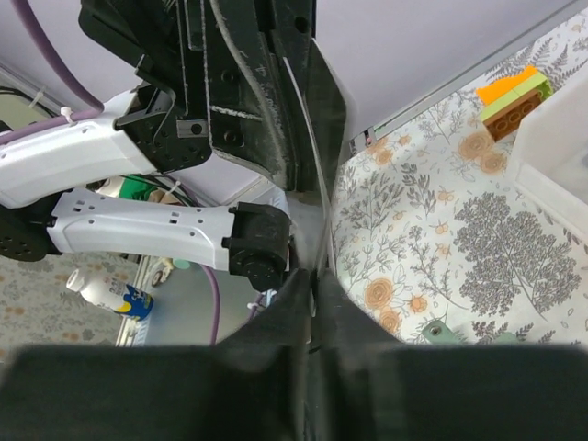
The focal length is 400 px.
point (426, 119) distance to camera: 22.4 inches
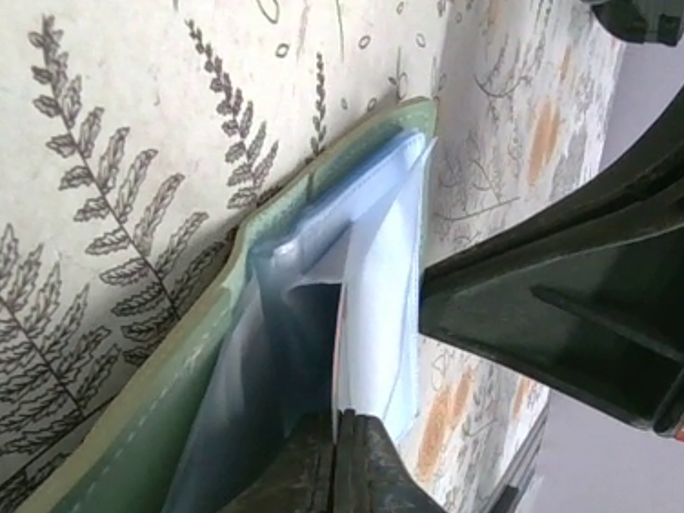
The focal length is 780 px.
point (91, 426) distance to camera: 4.2 inches
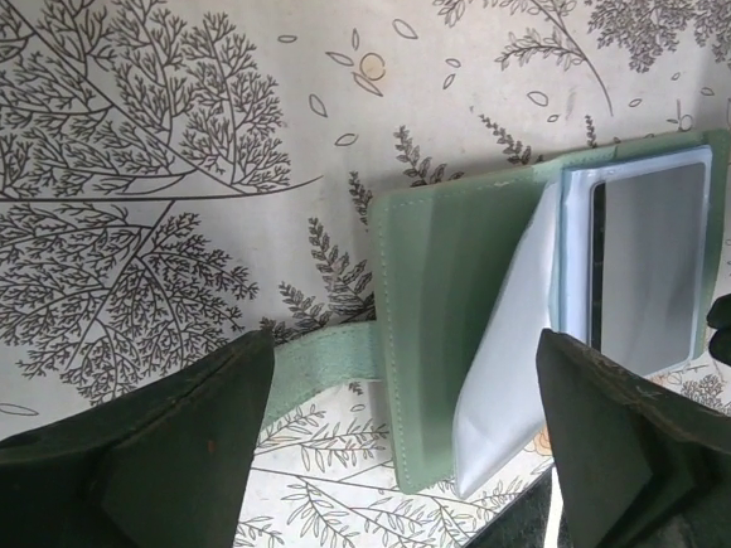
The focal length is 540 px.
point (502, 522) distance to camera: 8.9 inches
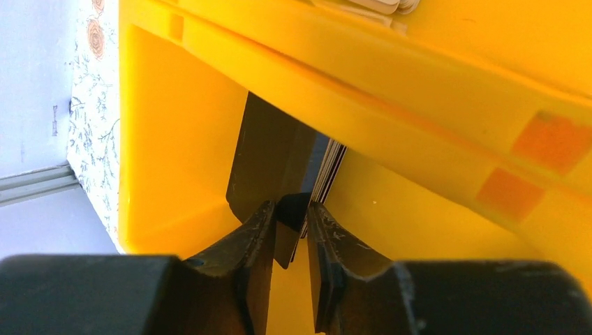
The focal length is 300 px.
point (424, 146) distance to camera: 2.3 inches
